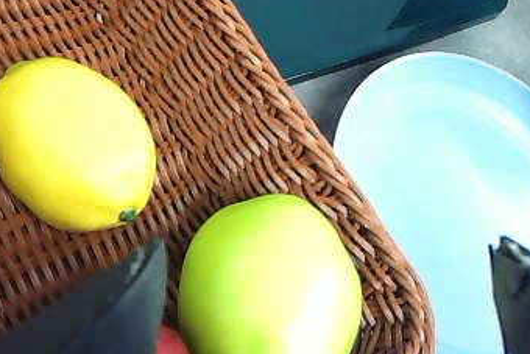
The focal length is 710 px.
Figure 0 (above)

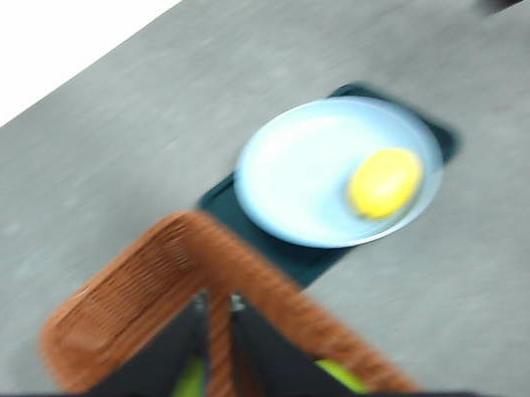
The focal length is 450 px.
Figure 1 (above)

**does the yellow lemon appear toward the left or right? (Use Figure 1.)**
Right.

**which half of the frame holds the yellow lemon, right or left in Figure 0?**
Left.

